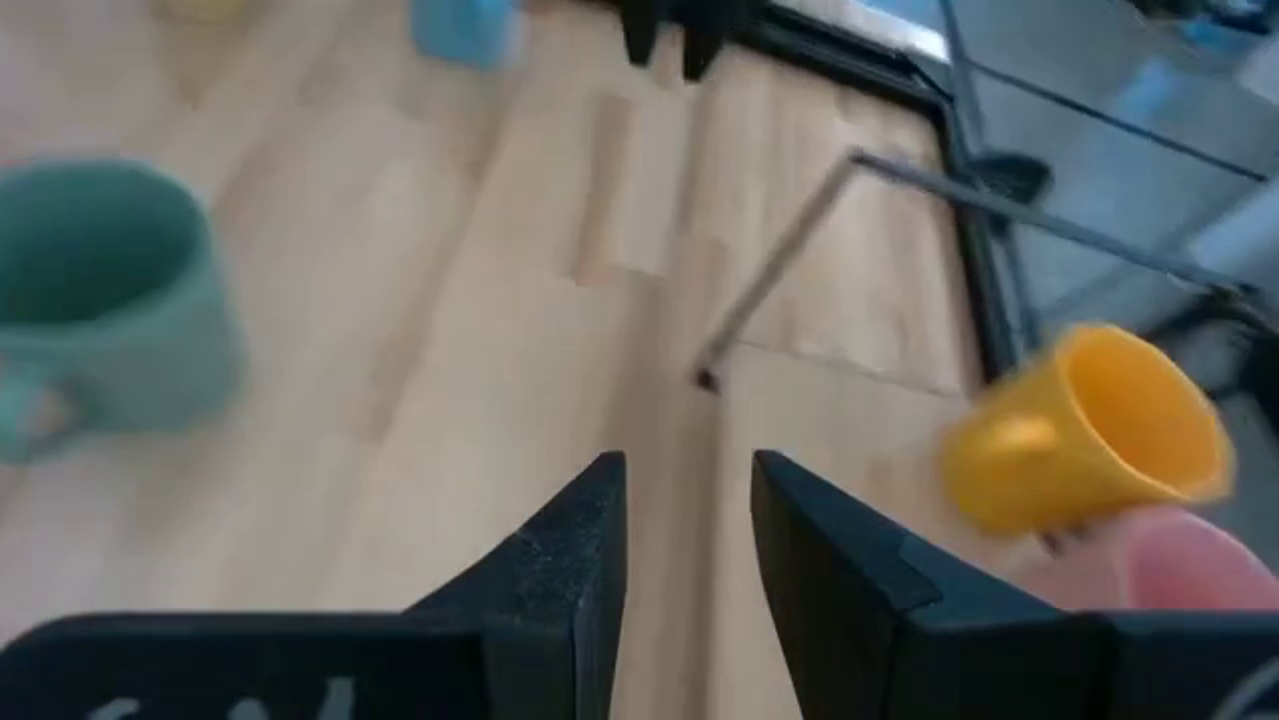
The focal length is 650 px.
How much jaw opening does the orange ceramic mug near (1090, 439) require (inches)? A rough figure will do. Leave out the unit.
3
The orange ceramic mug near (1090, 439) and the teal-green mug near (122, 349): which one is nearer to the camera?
teal-green mug
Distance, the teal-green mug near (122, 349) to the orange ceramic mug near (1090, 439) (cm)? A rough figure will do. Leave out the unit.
39
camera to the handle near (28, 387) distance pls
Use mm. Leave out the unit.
224
